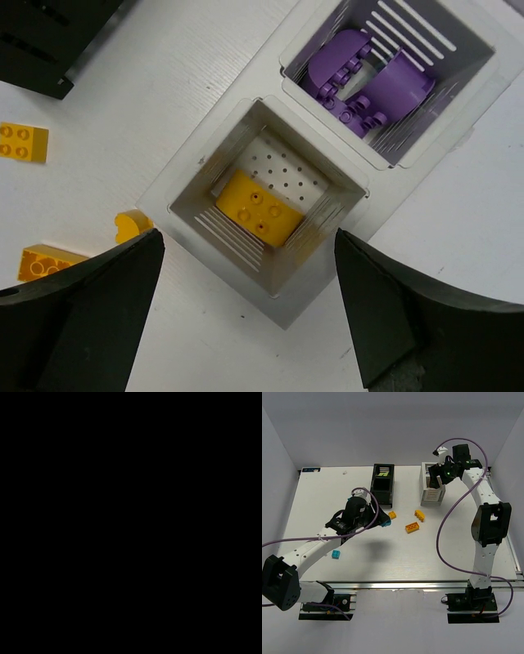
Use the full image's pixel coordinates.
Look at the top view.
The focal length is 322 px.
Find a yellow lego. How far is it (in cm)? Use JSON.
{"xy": [257, 216], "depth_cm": 23.5}
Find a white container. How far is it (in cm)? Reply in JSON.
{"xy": [197, 175], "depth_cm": 17.1}
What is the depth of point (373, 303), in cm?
10.0
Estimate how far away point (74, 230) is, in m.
0.31
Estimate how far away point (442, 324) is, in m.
0.06
